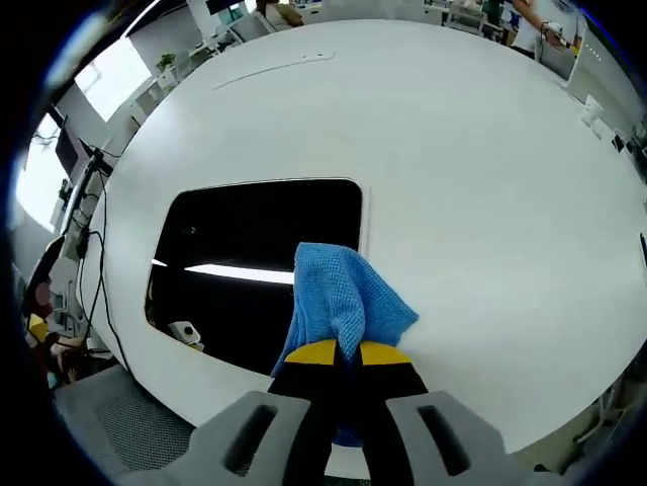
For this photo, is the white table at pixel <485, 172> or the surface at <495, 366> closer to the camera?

The nearer one is the surface at <495, 366>.

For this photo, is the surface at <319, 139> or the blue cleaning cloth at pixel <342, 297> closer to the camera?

The nearer one is the blue cleaning cloth at pixel <342, 297>.

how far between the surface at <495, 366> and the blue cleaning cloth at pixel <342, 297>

roughly 13.0 centimetres

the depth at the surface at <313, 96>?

Its depth is about 23.3 centimetres.

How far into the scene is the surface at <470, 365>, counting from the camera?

Roughly 10.9 centimetres from the viewpoint.

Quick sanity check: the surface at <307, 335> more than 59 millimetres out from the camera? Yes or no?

yes

